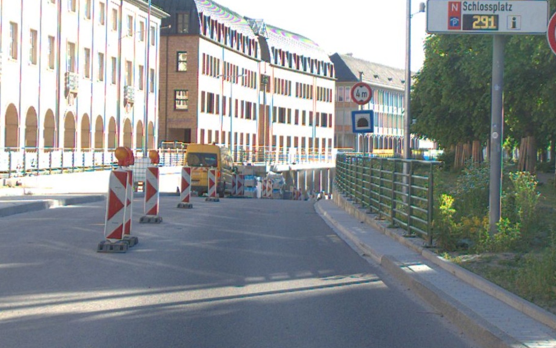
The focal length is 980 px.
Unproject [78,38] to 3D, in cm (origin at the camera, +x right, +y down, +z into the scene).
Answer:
(-1380, -893, 6741)

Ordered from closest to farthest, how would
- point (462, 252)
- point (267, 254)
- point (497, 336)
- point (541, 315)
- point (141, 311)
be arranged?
point (497, 336), point (541, 315), point (141, 311), point (462, 252), point (267, 254)

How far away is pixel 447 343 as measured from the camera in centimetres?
827

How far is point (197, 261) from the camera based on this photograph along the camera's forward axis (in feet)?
45.5

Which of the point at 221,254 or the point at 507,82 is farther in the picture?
the point at 507,82

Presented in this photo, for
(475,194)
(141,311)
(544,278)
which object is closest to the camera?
(141,311)

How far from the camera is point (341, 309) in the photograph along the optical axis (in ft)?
33.0

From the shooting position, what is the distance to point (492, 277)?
11.0m

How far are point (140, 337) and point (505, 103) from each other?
28560 mm

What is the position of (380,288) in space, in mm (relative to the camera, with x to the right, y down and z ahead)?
(1214, 1293, 11668)

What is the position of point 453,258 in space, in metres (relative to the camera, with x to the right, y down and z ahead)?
(2.37, 1.08, 13.25)

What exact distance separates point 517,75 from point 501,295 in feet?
76.0

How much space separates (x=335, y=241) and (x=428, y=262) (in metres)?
4.68

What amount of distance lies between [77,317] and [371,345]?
2.77 m

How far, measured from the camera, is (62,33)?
64.0m

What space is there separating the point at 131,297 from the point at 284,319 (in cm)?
195

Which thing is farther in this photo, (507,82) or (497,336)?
(507,82)

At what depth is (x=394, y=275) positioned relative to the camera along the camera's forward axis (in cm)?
1305

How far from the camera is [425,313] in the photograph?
32.4 feet

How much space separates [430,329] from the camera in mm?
8970

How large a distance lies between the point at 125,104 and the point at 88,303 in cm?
7035

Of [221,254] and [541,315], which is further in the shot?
[221,254]

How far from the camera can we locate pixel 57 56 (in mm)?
63381
